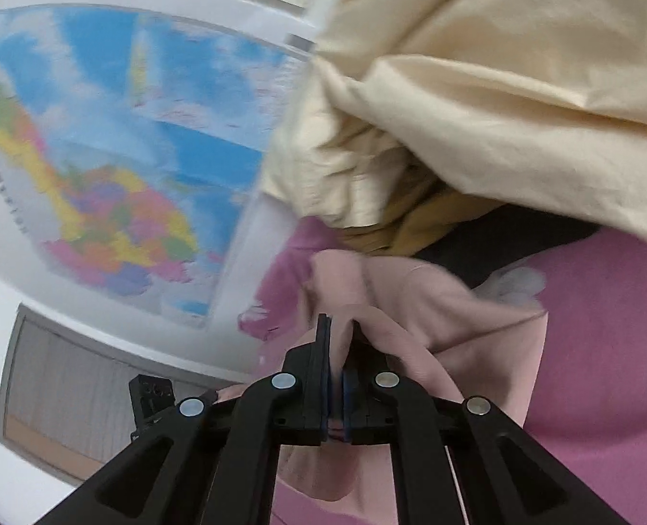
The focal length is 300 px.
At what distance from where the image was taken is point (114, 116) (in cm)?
23.7

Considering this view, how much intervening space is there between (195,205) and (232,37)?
237 millimetres

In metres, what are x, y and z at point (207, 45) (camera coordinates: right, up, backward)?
(-0.100, 0.180, -0.183)

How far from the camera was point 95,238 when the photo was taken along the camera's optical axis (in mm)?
447

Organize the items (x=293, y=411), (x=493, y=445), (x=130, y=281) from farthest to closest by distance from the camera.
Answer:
(x=130, y=281)
(x=293, y=411)
(x=493, y=445)

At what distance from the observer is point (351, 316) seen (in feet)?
0.34

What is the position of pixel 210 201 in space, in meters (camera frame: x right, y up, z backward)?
(-0.147, 0.078, -0.360)

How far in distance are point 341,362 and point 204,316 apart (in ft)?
2.29

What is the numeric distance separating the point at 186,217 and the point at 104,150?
0.16 m

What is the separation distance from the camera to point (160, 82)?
21.0 cm

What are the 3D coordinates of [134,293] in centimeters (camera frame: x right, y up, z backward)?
(-47.6, -8.3, -63.2)

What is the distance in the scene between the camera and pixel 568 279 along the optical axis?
0.360ft

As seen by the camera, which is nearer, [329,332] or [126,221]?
[329,332]

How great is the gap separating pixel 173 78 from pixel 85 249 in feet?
1.58

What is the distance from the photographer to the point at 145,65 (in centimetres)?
19.1

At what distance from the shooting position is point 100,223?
0.41m

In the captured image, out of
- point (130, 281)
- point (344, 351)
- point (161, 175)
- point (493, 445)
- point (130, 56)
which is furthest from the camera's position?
point (130, 281)

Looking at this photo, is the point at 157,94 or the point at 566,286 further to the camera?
the point at 157,94

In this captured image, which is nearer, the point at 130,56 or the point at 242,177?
the point at 130,56

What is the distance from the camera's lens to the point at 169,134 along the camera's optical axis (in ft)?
0.87

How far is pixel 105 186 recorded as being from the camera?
0.33 m

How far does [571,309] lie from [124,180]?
1.543 ft

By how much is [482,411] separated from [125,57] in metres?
0.35
